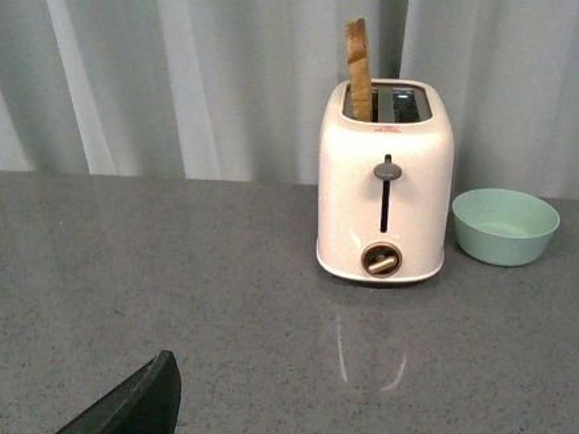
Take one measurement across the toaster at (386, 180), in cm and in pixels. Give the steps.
True size ≈ 12.4 cm
Edge pixels: (318, 178), (450, 183)
Apparent size = √((450 - 318)² + (183 - 178)²) = 132 px
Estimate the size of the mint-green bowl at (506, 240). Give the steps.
True size ≈ 11.2 cm
Edge pixels: (455, 227), (557, 227)
Apparent size = 557 - 455 = 102 px
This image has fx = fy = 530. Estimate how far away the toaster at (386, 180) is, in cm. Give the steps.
Distance = focal length × true size / apparent size = 530 × 12.4 / 132 = 49.8 cm
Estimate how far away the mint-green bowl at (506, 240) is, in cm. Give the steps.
Distance = focal length × true size / apparent size = 530 × 11.2 / 102 = 58.2 cm
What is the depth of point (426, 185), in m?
0.484
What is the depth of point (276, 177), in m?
0.792
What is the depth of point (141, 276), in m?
0.570
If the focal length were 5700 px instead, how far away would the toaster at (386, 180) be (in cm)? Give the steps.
Distance = focal length × true size / apparent size = 5700 × 12.4 / 132 = 535.5 cm
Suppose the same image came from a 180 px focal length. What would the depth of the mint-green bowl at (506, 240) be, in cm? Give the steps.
Distance = focal length × true size / apparent size = 180 × 11.2 / 102 = 19.8 cm
